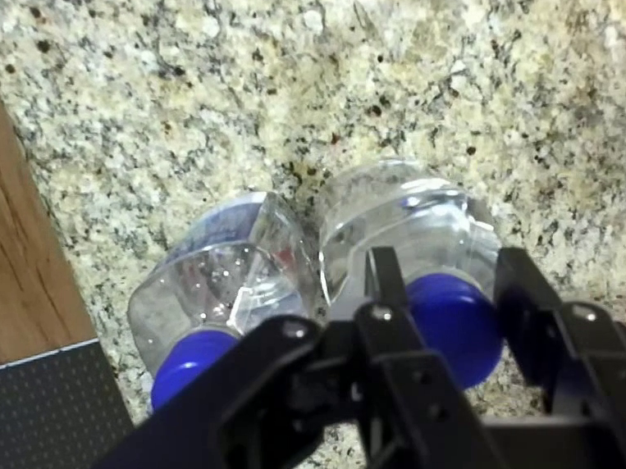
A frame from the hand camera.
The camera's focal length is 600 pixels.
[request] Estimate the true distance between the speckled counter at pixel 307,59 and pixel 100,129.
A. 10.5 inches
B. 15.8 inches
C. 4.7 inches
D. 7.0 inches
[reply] C.
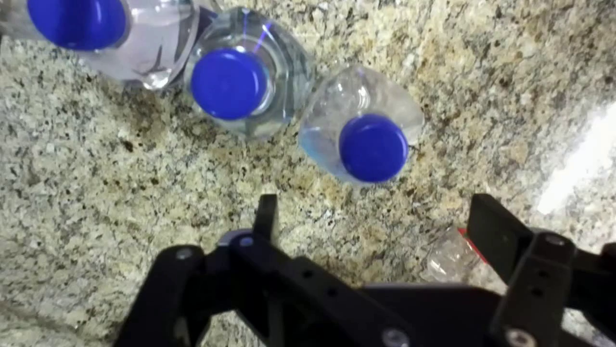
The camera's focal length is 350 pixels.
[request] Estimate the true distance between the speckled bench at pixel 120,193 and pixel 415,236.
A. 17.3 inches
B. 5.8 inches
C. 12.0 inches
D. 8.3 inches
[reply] C.
